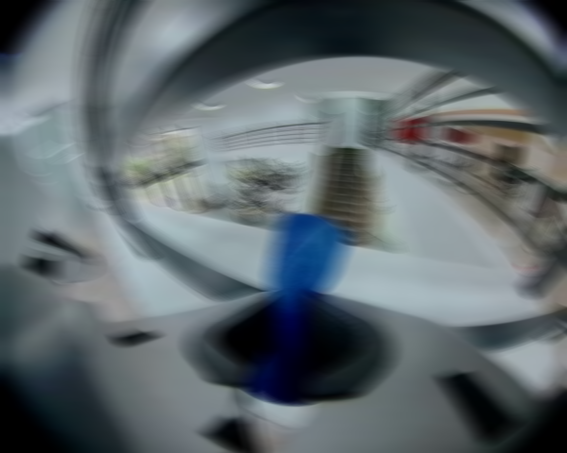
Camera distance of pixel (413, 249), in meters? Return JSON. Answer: {"value_m": 0.9}
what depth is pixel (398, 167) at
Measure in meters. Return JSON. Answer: {"value_m": 1.4}
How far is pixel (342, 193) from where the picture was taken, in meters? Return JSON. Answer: {"value_m": 4.0}
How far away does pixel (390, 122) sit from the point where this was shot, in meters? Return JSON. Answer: {"value_m": 1.7}
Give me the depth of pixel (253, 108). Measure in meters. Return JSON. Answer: {"value_m": 5.3}
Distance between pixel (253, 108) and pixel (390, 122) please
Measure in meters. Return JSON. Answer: {"value_m": 6.0}
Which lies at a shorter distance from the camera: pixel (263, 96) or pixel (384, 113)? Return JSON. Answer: {"value": "pixel (384, 113)"}
